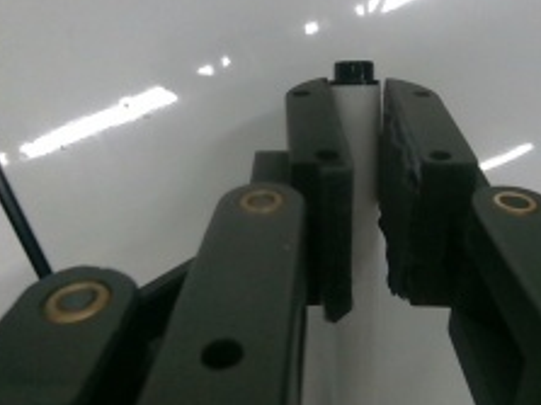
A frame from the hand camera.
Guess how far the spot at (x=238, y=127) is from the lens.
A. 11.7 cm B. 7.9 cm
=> A
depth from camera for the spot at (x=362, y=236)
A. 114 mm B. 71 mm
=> A
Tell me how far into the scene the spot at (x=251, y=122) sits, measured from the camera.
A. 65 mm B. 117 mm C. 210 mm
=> B
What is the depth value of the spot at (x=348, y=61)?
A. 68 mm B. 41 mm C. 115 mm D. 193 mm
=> C
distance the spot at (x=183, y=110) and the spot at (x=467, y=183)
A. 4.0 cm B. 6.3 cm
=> B
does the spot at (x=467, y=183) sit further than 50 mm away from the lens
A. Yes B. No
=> A
